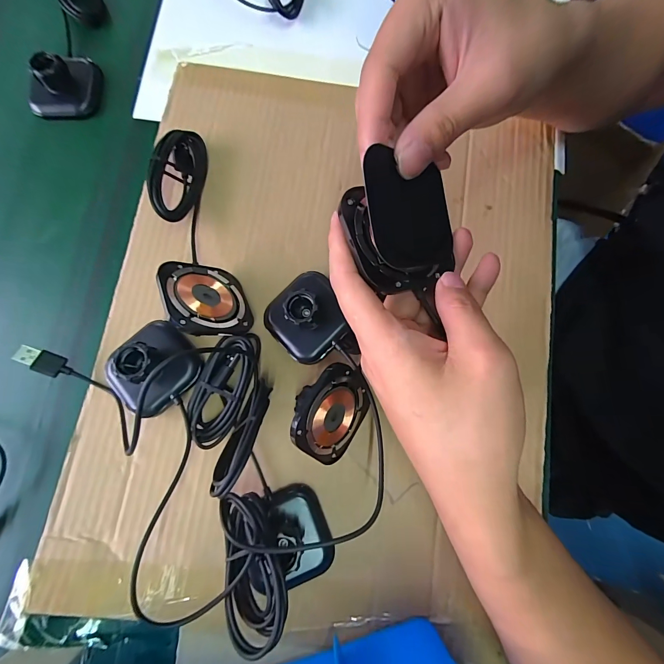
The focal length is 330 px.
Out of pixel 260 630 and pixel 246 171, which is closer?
pixel 260 630

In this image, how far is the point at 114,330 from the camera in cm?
25.0

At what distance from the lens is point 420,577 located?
228mm

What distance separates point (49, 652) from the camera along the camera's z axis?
0.663 ft

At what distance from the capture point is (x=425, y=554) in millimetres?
231

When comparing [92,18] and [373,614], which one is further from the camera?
[92,18]

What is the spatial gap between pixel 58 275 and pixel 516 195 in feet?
1.343

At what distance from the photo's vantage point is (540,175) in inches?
11.18

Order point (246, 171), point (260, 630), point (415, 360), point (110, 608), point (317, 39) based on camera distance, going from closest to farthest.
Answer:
point (415, 360) < point (260, 630) < point (110, 608) < point (246, 171) < point (317, 39)

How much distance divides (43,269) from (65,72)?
0.558 ft

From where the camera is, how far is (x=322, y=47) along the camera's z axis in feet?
0.999

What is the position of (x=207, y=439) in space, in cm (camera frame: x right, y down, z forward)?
(-8.6, 7.5, 23.0)

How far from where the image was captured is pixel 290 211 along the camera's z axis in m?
0.273

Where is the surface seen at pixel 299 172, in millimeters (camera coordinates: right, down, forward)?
(-27, -135, 280)

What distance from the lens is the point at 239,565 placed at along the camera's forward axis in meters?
0.193

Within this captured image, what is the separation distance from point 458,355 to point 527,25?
14.4 centimetres

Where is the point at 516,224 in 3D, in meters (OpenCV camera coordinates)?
(0.154, -0.090, 0.277)

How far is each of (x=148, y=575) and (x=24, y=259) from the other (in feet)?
0.953

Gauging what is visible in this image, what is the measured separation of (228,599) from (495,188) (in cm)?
35.3

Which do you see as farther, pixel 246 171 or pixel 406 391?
pixel 246 171

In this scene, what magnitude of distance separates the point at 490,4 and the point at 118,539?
361 millimetres

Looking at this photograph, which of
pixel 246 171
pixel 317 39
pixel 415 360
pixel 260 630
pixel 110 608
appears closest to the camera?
pixel 415 360

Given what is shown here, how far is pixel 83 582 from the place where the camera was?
8.56 inches
